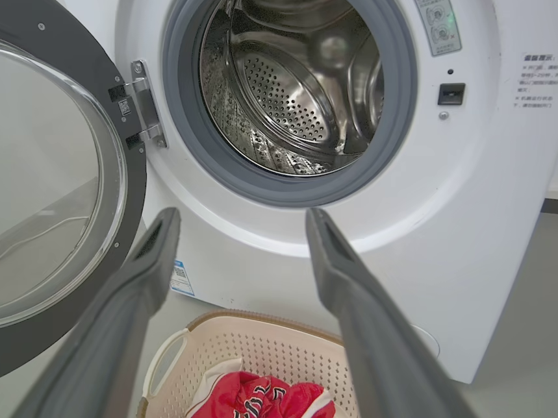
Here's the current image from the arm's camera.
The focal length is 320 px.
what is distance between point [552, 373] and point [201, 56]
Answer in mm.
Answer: 778 mm
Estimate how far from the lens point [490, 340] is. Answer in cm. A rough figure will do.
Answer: 49 cm
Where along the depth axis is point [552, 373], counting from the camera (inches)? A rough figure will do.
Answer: 23 in
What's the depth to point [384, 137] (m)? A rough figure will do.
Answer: 0.39 m
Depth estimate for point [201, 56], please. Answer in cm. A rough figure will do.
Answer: 47 cm
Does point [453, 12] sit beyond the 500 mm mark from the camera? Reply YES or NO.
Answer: NO
